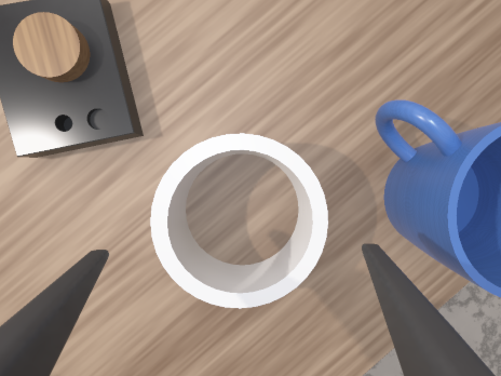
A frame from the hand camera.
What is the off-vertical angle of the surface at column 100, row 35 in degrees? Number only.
90

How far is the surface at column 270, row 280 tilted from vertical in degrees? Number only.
1

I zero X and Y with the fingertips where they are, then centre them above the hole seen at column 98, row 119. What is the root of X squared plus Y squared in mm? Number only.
103

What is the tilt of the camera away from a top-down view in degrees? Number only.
4

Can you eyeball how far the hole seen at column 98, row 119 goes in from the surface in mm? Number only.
4

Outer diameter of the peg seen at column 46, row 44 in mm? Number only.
34

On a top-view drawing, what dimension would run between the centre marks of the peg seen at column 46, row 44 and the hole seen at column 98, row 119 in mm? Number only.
42

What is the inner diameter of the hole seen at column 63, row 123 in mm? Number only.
10

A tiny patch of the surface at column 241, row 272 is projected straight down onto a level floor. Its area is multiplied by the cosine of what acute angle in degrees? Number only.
90

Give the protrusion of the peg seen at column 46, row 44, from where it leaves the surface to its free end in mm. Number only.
11

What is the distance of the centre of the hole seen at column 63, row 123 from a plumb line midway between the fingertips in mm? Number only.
117

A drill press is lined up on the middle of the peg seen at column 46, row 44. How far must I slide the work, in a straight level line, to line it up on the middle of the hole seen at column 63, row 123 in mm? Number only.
40

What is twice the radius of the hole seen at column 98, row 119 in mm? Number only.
12

